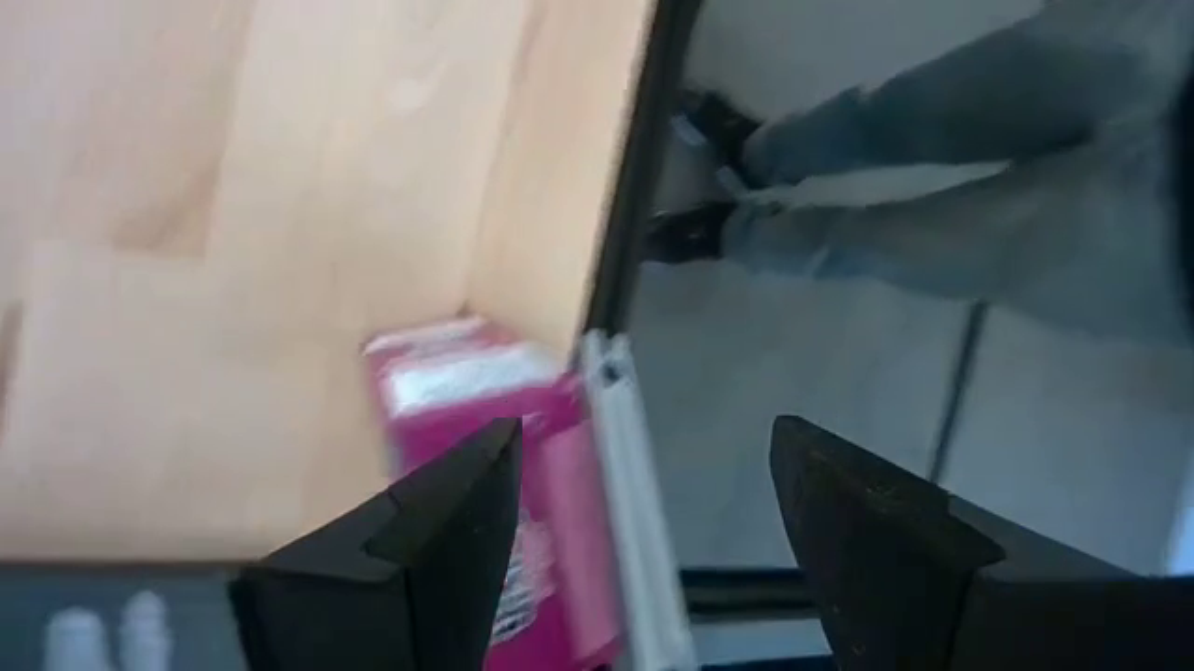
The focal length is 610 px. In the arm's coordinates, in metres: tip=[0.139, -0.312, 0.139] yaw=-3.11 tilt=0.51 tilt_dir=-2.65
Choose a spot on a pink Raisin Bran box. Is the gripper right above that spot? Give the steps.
Pink Raisin Bran box: pixel (461, 375)
Spot straight below the gripper: (572, 402)
Offset right in the image ~ -0.024 m
Offset up in the image ~ 0.007 m
Image right, in the arm's axes = (cos(yaw), sin(yaw)) = (cos(-3.11), sin(-3.11)) = (-1.000, -0.032)
Image up, in the arm's axes = (-sin(yaw), cos(yaw)) = (0.032, -1.000)
Move = offset right * image right + offset up * image up = -0.024 * (-1.000, -0.032) + 0.007 * (0.032, -1.000) = (0.024, -0.006) m
New position = tip + move = (0.139, -0.312) + (0.024, -0.006) = (0.163, -0.318) m
Distance to move = sqrt(0.024**2 + (-0.006)**2) = 0.025 m
Lined up (within 0.02 m)? 0.025 >= 0.02, so no
